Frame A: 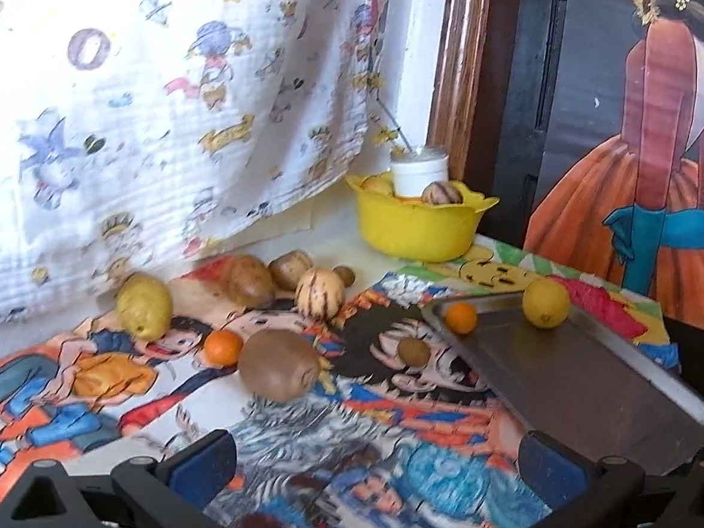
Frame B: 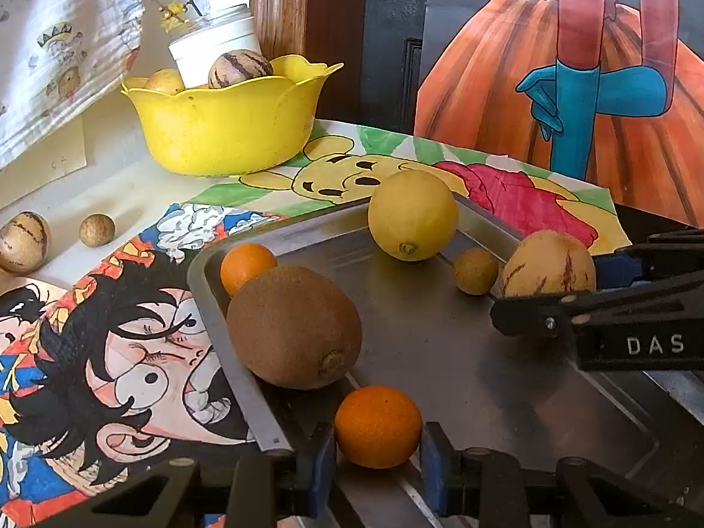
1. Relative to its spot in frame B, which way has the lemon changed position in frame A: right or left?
right
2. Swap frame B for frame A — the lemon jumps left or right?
right
